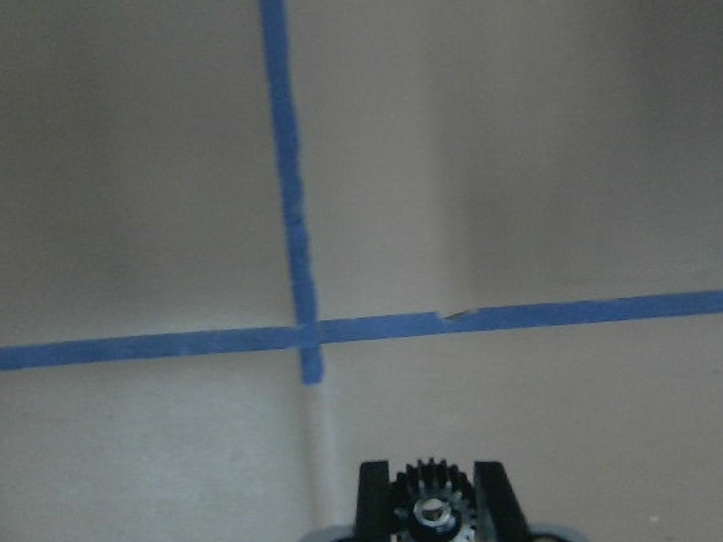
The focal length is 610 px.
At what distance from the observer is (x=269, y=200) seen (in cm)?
24.3

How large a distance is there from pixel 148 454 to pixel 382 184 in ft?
0.499

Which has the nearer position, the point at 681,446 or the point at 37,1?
the point at 37,1

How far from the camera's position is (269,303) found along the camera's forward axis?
25.1 cm

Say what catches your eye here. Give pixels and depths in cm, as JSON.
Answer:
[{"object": "blue tape lines", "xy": [291, 229], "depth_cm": 24.5}, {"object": "bearing gear", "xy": [432, 515], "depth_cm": 14.6}]

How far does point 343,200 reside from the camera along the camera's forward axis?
0.243 meters

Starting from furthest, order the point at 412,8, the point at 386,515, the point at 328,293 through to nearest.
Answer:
the point at 328,293
the point at 412,8
the point at 386,515

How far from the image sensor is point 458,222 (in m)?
0.244

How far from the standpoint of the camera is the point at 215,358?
255 mm

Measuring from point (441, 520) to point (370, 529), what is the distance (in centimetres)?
3.0

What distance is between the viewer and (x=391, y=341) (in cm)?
25.3

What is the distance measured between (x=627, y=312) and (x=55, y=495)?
25.8cm

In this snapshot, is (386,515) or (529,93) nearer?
(386,515)

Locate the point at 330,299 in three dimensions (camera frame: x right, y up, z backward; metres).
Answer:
(-0.013, -0.012, -0.251)

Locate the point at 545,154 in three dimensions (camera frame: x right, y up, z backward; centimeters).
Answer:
(7.2, 4.6, -23.9)

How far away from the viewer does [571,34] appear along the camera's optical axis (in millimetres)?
230

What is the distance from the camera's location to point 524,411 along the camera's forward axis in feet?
0.847

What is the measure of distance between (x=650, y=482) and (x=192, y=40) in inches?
10.44
